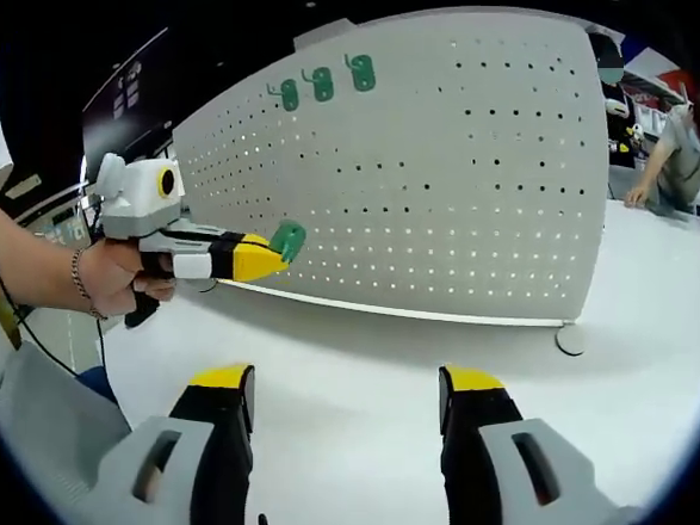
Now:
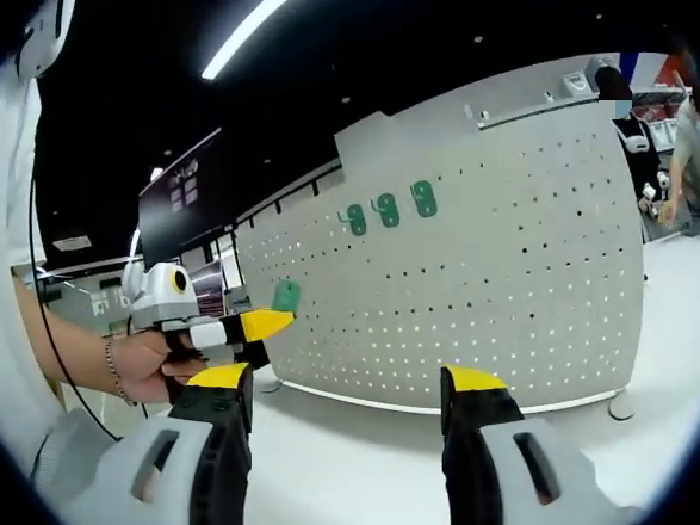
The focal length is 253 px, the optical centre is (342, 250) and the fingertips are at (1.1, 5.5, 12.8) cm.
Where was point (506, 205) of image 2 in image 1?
[456, 108]
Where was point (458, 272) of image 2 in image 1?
[396, 174]
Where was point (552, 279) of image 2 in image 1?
[500, 199]
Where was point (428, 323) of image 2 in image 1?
[361, 225]
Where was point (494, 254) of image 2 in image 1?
[436, 154]
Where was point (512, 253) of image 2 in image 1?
[457, 158]
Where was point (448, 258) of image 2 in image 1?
[385, 146]
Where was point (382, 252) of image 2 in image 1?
[315, 131]
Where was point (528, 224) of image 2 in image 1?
[480, 135]
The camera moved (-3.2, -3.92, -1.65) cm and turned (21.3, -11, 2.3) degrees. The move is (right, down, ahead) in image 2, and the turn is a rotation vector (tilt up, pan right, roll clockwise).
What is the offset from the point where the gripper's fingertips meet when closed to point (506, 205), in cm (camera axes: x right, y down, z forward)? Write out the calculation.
Same point in image 1: (456, 108)
Lens distortion: too large to triangulate
Depth ~ 23.3 cm
Right of the camera ~ 18.1 cm
Down from the camera ~ -4.9 cm
Offset = (right, down, depth) - fingertips = (18.1, -4.9, 23.3) - (1.1, 5.5, 12.8) = (17.0, -10.4, 10.5) cm
Between the fingers? no
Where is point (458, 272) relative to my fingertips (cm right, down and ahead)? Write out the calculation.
Same point in image 1: (396, 174)
Lens distortion: too large to triangulate
Depth ~ 27.8 cm
Right of the camera ~ 13.9 cm
Down from the camera ~ 2.7 cm
Offset = (right, down, depth) - fingertips = (13.9, 2.7, 27.8) - (1.1, 5.5, 12.8) = (12.8, -2.8, 15.0) cm
Between the fingers? no
